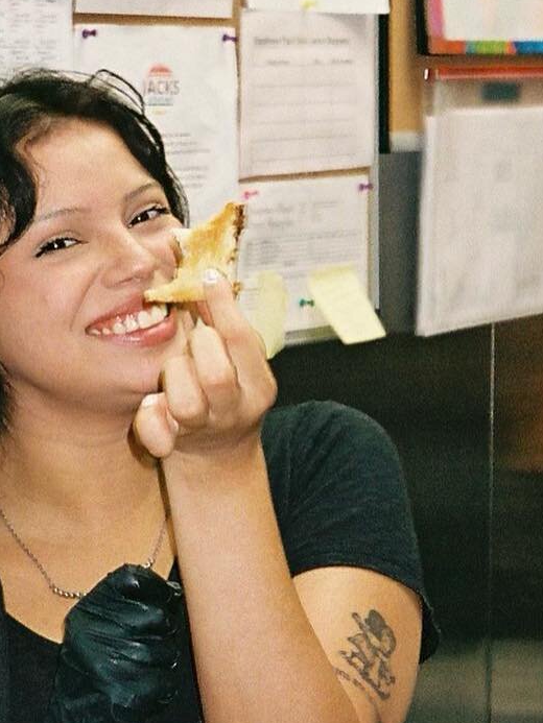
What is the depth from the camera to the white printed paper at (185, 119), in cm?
206.1
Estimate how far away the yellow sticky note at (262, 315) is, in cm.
211.3
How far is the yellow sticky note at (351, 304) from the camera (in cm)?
227.7
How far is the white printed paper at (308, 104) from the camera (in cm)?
220.1
